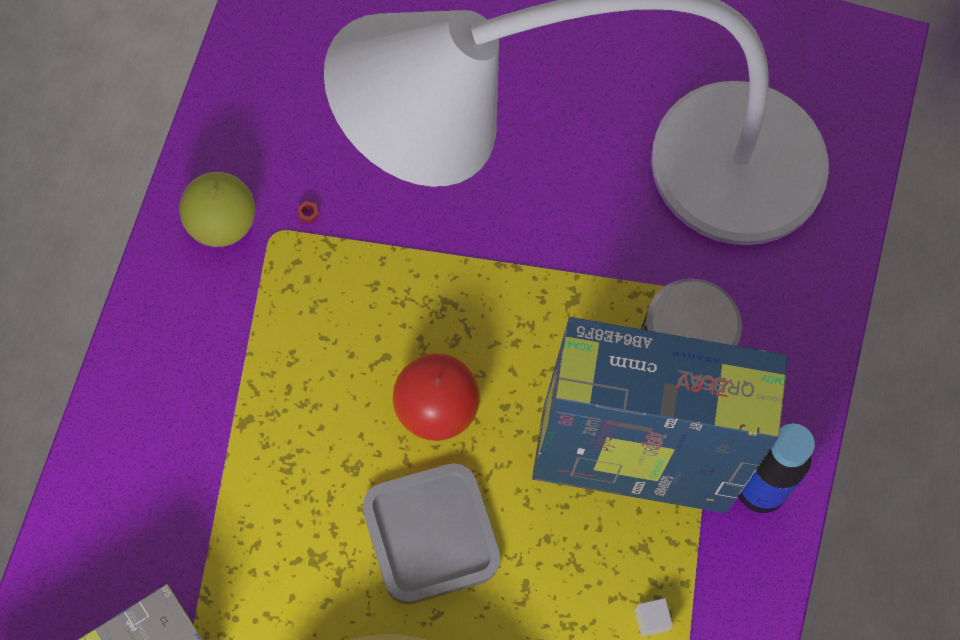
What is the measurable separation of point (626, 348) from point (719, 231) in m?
0.282

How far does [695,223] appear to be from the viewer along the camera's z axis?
1.575 meters

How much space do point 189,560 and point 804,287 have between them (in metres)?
0.556

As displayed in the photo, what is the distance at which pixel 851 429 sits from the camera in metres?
2.356

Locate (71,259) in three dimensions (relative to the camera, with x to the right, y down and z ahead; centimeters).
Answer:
(-51.8, -7.7, 237.8)

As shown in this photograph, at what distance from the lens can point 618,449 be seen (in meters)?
1.391

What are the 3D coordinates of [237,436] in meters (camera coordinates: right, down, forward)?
(-0.194, 0.093, 1.499)

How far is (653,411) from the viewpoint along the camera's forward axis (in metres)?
1.309

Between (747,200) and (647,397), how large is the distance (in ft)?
1.079

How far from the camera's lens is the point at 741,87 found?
63.76 inches

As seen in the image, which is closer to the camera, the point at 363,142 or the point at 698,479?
the point at 363,142

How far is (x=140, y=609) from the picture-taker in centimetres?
136.0

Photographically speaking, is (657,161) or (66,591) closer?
(66,591)

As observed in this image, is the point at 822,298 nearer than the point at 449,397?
No

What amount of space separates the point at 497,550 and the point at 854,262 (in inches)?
15.70

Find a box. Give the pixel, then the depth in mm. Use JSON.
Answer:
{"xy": [658, 415], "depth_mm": 1308}

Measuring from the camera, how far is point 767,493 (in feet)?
4.767

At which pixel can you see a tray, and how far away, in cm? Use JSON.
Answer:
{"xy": [431, 533], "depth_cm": 147.7}

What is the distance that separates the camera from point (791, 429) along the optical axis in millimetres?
1399
